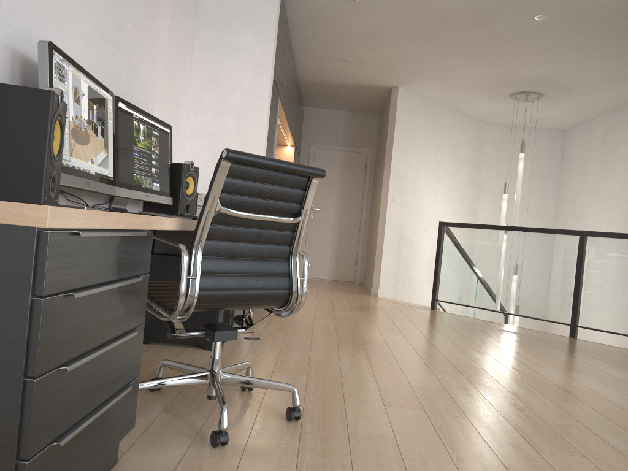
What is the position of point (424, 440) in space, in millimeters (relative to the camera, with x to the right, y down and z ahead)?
(419, 778, 2069)

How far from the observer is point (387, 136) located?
7040mm

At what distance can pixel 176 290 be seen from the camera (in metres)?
2.18

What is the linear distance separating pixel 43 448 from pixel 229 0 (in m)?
3.64

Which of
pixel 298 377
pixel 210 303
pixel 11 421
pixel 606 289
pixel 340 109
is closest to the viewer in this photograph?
pixel 11 421

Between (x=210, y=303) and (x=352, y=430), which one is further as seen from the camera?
(x=352, y=430)

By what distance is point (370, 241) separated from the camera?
26.3 ft

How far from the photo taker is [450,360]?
140 inches

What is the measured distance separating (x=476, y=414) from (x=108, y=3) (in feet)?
8.30

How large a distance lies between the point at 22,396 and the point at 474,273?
17.5 ft

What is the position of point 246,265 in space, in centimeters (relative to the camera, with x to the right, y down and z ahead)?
(-25, 11, 202)

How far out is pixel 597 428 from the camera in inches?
95.2

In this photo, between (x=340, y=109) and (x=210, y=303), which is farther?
(x=340, y=109)

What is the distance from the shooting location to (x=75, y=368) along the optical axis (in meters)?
1.18

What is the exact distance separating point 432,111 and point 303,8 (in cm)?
322

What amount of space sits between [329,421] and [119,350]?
1038 millimetres

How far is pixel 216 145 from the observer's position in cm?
402

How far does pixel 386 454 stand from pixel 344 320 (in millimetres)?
2872

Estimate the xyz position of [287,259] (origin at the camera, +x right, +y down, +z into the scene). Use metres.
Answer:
(-0.11, 0.09, 2.16)

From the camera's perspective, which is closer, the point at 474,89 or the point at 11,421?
the point at 11,421

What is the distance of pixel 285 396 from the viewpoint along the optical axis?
8.01 ft

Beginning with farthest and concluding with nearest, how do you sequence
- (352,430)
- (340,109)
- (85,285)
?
1. (340,109)
2. (352,430)
3. (85,285)

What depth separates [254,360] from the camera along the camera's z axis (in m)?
3.03
